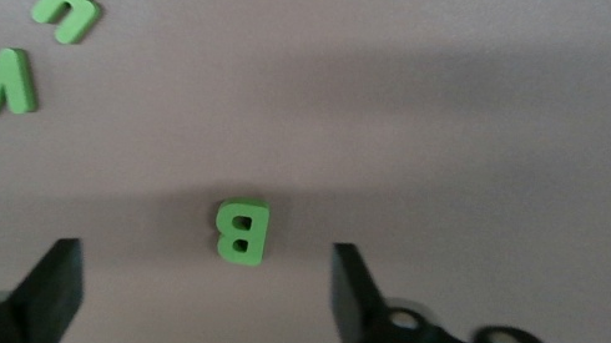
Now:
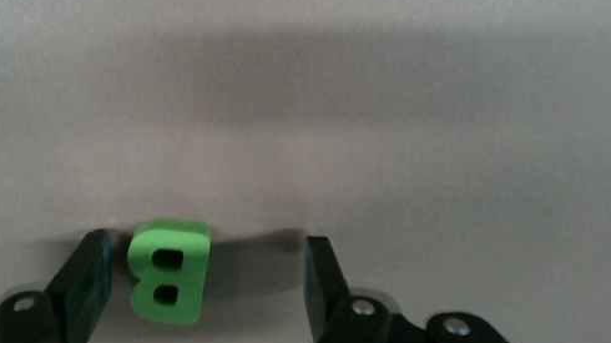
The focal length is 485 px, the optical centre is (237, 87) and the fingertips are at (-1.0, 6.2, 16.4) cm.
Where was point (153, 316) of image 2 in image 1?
[232, 258]
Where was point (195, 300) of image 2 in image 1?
[259, 250]
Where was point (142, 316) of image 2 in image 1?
[225, 258]
